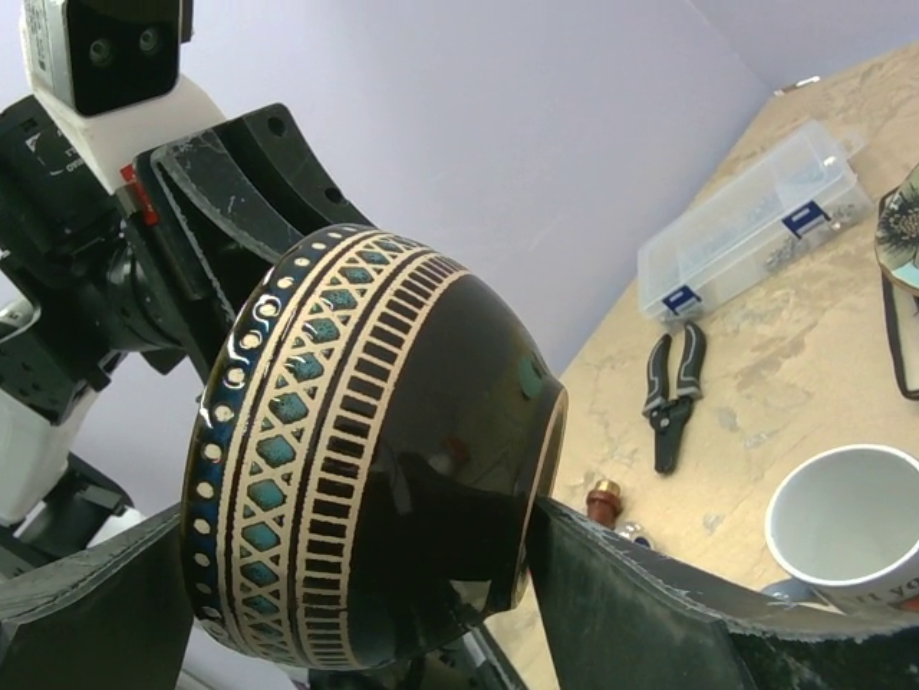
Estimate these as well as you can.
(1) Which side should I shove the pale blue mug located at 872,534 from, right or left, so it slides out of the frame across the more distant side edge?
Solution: right
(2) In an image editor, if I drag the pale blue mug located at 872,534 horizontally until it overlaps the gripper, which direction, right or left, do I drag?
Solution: left
